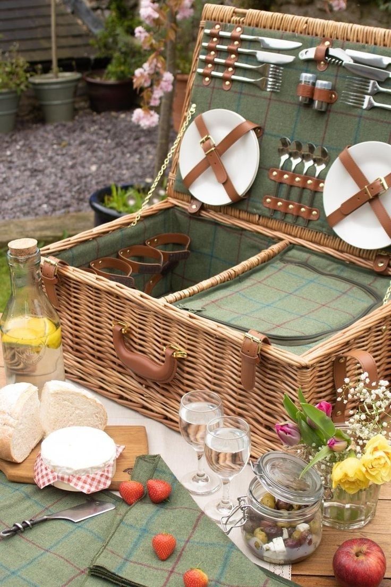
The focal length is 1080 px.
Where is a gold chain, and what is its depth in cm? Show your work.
Location: (165, 164)
Opposite edges: (134, 225), (194, 103)
Apparent size = sqrt((194 - 134)^2 + (225 - 103)^2) = 136 px
Actual size ≈ 26.8 cm
Depth = focal length * actual size / apparent size = 1080 * 26.8 / 136 = 212.8 cm
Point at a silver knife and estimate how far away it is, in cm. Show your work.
Location: (261, 39)
Opposite edges: (204, 31), (299, 46)
Apparent size = sqrt((299 - 204)^2 + (46 - 31)^2) = 96 px
Actual size ≈ 17.9 cm
Depth = focal length * actual size / apparent size = 1080 * 17.9 / 96 = 201.4 cm
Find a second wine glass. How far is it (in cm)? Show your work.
Location: (196, 436)
Opposite edges: (198, 391), (199, 494)
Apparent size = sqrt((199 - 198)^2 + (494 - 391)^2) = 103 px
Actual size ≈ 14.7 cm
Depth = focal length * actual size / apparent size = 1080 * 14.7 / 103 = 154.1 cm
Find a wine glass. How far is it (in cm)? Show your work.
Location: (226, 458)
Opposite edges: (219, 520), (231, 417)
Apparent size = sqrt((231 - 219)^2 + (520 - 417)^2) = 104 px
Actual size ≈ 13.9 cm
Depth = focal length * actual size / apparent size = 1080 * 13.9 / 104 = 144.3 cm
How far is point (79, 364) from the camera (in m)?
1.902
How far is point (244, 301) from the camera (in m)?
1.835
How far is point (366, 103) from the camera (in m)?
1.913
